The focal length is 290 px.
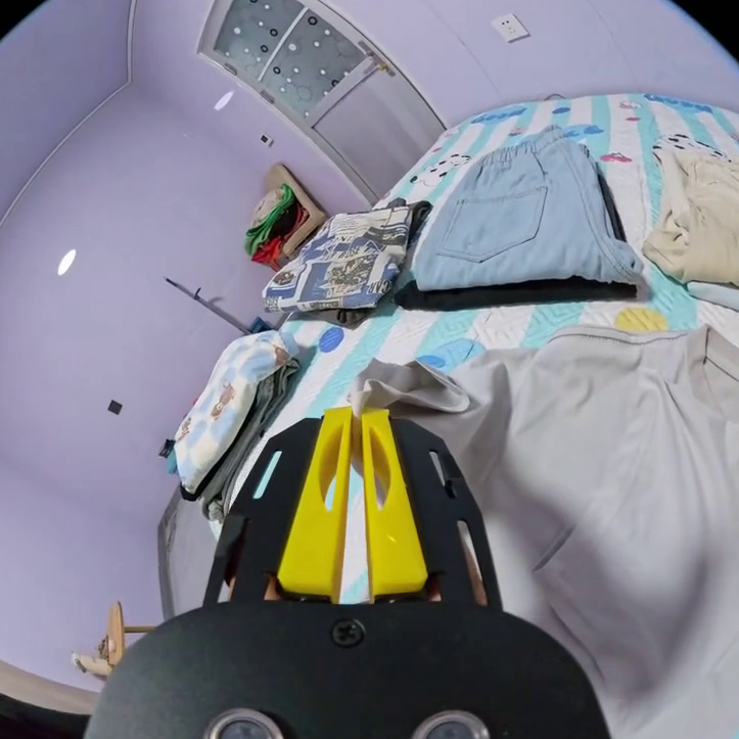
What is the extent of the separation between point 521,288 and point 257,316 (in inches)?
90.78

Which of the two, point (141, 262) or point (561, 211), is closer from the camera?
point (561, 211)

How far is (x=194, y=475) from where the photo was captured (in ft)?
1.547

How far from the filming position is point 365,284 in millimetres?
508

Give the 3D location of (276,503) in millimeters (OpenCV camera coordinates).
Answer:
(-26, 36, 71)

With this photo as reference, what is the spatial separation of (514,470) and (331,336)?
1.432ft

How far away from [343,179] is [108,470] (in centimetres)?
299.8

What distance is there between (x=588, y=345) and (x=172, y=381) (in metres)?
2.572

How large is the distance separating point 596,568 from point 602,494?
60 millimetres

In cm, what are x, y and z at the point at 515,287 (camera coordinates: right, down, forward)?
(18.8, -11.0, 34.6)

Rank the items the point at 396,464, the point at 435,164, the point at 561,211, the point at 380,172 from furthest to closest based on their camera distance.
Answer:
the point at 380,172 → the point at 435,164 → the point at 561,211 → the point at 396,464

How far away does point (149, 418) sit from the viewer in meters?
1.982

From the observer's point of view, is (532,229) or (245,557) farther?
(532,229)

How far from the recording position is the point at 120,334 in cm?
174.7

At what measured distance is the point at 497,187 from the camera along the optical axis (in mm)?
432

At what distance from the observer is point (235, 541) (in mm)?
60

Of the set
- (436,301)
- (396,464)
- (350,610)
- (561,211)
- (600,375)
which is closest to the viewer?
(350,610)

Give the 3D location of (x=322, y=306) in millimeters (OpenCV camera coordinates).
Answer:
(-92, -126, 564)

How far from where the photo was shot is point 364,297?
0.499 metres

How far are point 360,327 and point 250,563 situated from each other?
50.7cm

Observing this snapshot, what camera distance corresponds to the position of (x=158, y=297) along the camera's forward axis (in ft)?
6.169

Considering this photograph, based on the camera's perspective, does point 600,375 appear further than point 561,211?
No

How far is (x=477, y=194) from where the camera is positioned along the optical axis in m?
0.453
